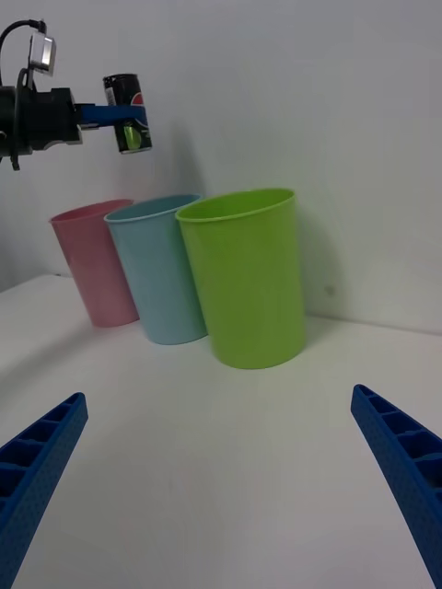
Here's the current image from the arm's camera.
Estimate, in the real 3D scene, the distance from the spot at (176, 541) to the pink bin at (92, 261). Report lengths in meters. Just about 0.461 m.
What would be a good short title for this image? Sorting with a Robot Arm
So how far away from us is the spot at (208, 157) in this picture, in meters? Maybe 0.613 m.
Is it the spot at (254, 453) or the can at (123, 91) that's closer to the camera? The spot at (254, 453) is nearer the lens.
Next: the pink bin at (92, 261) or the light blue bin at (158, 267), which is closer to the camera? The light blue bin is nearer the lens.
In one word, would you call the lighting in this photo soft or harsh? Soft
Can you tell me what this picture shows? A robot gripper at the upper left holds a dark can above a row of pink, light blue and lime green bins on a white surface, with another gripper's blue fingers at the bottom edges.
